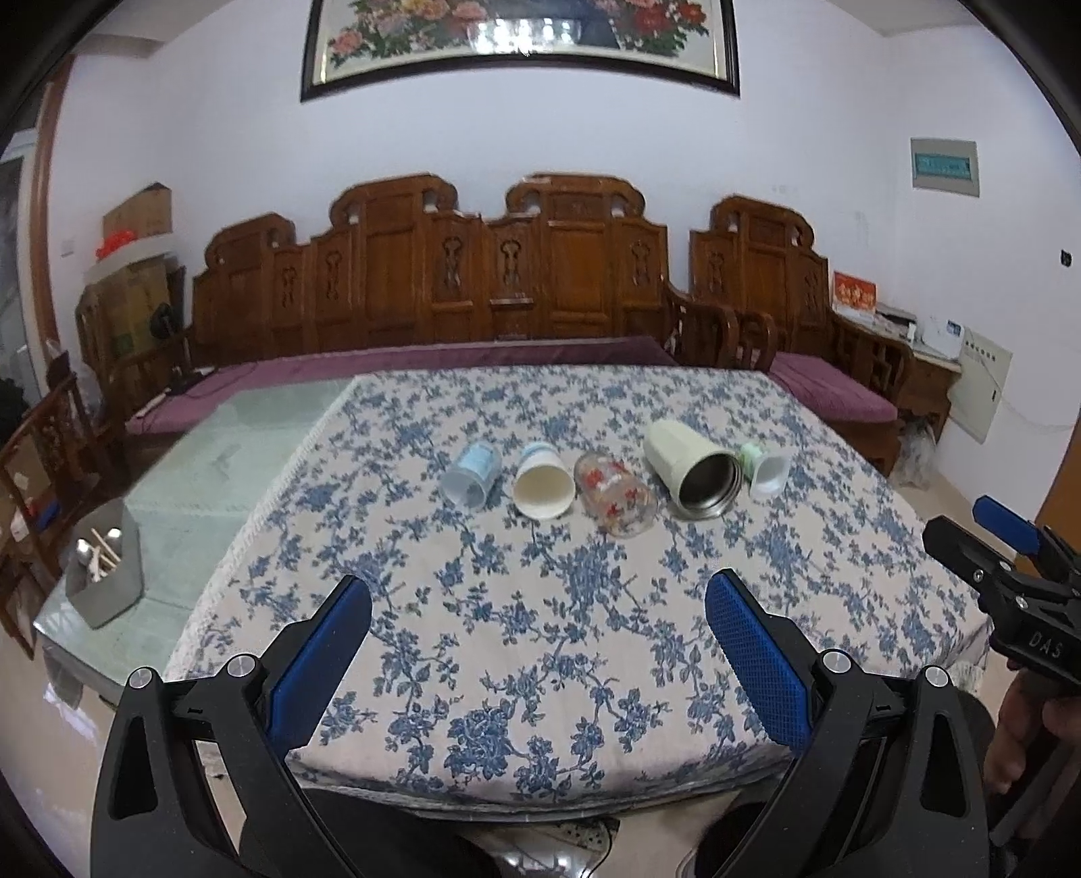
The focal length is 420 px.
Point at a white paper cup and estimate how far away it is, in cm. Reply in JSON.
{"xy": [542, 495], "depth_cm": 46.5}
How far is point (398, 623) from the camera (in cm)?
34.3
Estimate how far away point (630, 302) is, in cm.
145.8
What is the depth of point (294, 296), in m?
1.389
